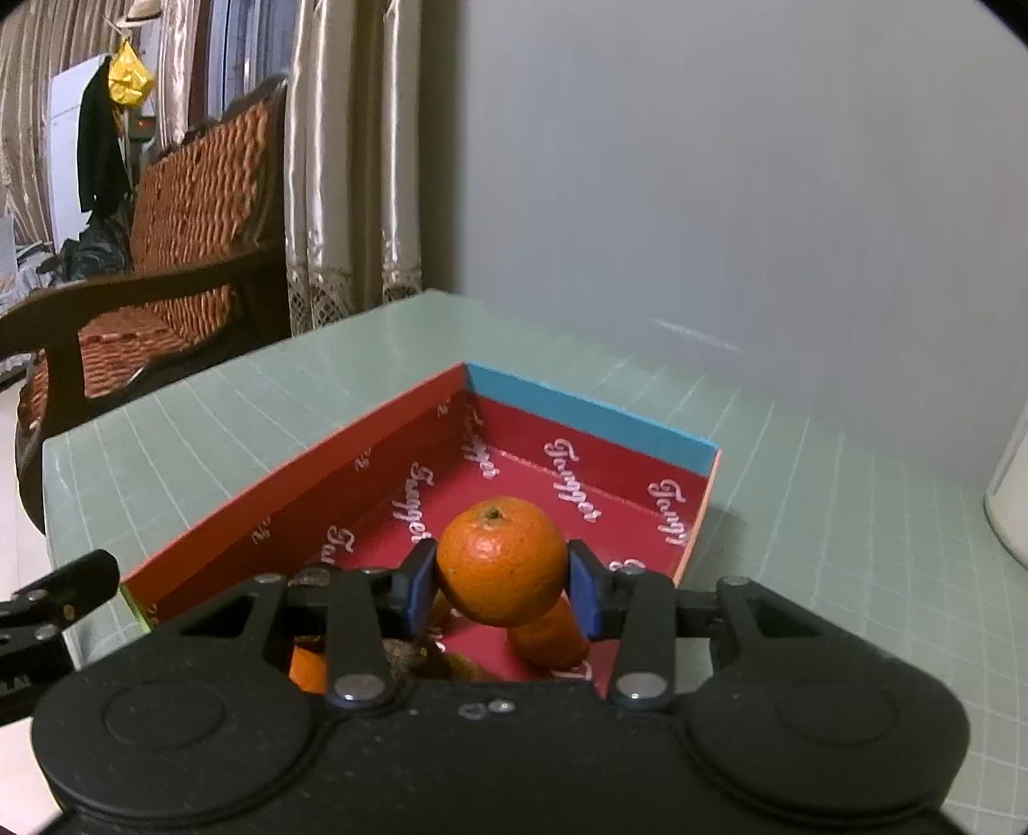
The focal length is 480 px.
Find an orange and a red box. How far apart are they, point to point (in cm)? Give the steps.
Orange: pixel (501, 557), depth ≈ 11.1 cm
Red box: pixel (622, 482), depth ≈ 27.5 cm
Difference across the image ≈ 7.2 cm
Depth difference = 27.5 - 11.1 = 16.4 cm
Straight-line distance = sqrt(difference across the image^2 + depth difference^2) = sqrt(7.2^2 + 16.4^2) = 17.9 cm
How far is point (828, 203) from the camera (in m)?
0.334
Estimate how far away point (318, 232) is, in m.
0.590
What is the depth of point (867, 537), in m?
0.251
